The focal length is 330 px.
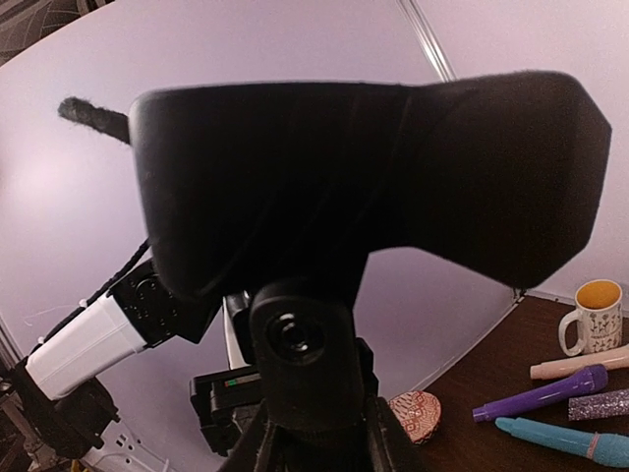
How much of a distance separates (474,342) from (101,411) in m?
0.712

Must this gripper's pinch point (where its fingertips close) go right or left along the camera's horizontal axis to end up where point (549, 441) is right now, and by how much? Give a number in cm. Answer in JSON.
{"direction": "right", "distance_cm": 32.4}

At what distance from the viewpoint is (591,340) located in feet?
1.337

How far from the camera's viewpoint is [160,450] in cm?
50.2

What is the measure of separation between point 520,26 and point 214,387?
66.2 centimetres

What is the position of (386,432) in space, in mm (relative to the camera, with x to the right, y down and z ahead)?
(16, 48, 70)

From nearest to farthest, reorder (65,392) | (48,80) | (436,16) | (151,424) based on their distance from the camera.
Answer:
(65,392) → (48,80) → (151,424) → (436,16)

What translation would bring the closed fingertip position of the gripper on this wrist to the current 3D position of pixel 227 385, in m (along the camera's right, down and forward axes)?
(-0.048, 0.021, 0.059)

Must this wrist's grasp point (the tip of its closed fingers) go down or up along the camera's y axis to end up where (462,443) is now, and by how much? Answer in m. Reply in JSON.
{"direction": "down", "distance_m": 0.286}

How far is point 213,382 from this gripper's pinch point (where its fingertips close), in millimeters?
86

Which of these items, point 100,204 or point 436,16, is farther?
point 436,16

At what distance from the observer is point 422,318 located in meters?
0.654

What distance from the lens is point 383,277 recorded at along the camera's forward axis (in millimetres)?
619

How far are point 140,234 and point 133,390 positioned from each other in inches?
11.13

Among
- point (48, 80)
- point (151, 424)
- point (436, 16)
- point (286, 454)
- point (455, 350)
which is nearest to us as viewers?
point (286, 454)

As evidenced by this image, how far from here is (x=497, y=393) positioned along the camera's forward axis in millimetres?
491

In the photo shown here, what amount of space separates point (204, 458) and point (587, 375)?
0.701 meters

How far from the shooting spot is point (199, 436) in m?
0.529

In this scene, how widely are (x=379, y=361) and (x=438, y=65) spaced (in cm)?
63.9

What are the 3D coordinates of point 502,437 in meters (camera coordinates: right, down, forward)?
(0.289, 0.320, 0.403)

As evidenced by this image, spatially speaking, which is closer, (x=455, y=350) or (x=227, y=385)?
(x=227, y=385)

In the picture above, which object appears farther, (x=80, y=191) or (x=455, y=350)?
(x=455, y=350)

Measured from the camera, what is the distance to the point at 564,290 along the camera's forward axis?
0.616 meters

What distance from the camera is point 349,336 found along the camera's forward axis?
6.8 cm

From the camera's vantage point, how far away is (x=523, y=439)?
0.370 m

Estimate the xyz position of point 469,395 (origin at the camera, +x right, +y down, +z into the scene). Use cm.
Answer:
(27.7, 29.9, 52.4)

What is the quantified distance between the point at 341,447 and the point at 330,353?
0.104 feet
